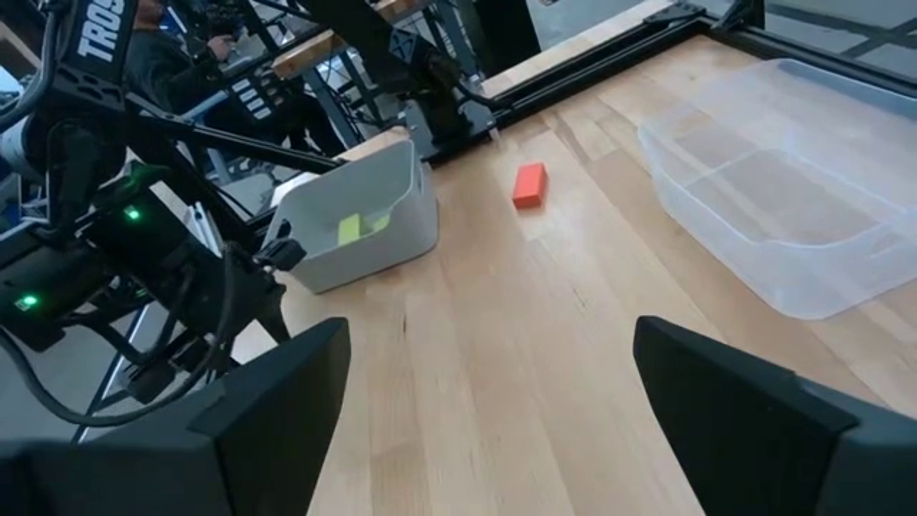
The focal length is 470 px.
State the distance between the gripper fingertips and the orange-red block at pixel <530, 188>. Answer in mm. Answer in a sentence.

It measures 422 millimeters.

